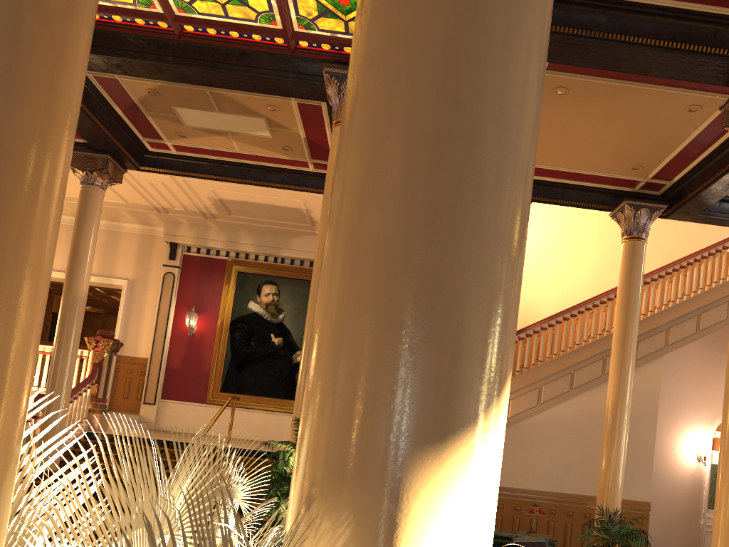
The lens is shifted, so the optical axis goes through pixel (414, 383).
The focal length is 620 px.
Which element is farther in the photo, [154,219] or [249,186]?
[154,219]

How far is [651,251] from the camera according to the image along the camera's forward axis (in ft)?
50.7

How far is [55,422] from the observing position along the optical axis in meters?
1.57

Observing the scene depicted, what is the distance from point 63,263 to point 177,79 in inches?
368

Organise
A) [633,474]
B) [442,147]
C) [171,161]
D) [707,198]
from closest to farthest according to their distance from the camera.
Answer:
[442,147], [707,198], [171,161], [633,474]

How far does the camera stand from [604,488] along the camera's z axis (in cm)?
903

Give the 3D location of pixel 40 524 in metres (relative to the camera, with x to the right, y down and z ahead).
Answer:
(-0.83, 0.32, 1.39)

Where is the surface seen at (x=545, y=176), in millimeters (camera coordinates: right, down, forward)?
(1975, -3163, 9438)

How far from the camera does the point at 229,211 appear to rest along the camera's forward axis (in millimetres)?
13084

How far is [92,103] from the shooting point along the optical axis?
8.44 meters

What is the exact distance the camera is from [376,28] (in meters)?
0.99

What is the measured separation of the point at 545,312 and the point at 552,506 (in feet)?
18.9

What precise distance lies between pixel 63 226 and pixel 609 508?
1386 cm

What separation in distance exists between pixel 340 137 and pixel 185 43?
7.18 metres

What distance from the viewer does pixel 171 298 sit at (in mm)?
14445

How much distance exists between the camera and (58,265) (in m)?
14.7

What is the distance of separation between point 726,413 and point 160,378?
39.9 ft

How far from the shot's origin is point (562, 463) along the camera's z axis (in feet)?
36.6

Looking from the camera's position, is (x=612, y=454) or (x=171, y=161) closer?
(x=612, y=454)

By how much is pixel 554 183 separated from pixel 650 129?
1.97 meters

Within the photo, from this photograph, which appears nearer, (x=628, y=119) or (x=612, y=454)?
(x=628, y=119)

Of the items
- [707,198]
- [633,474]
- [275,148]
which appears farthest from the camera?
[633,474]

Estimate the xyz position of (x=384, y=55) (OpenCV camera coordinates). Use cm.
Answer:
(-5, -51, 97)
